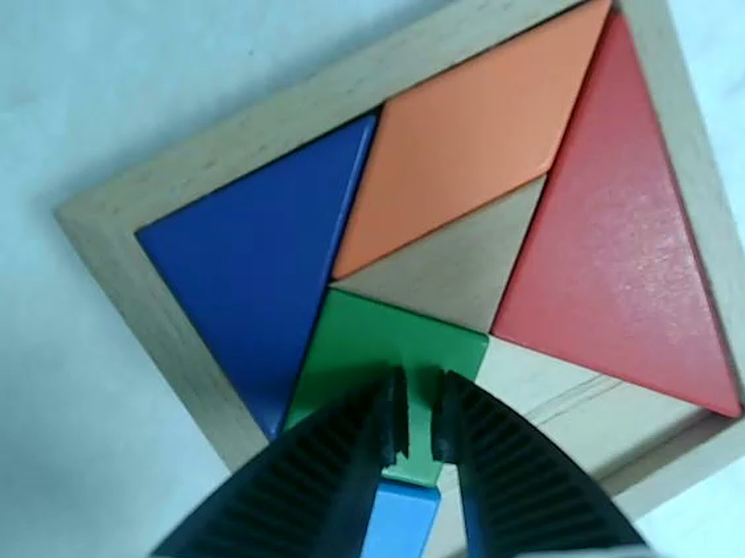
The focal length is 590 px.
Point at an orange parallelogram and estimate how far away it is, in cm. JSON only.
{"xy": [469, 125], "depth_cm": 11.5}
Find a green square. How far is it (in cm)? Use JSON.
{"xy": [385, 348], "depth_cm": 12.1}
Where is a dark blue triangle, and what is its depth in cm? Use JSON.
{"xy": [258, 271], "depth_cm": 11.3}
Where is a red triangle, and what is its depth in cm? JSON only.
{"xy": [621, 264], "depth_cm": 13.0}
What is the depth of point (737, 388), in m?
0.14
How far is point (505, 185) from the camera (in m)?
0.12
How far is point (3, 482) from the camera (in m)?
0.12
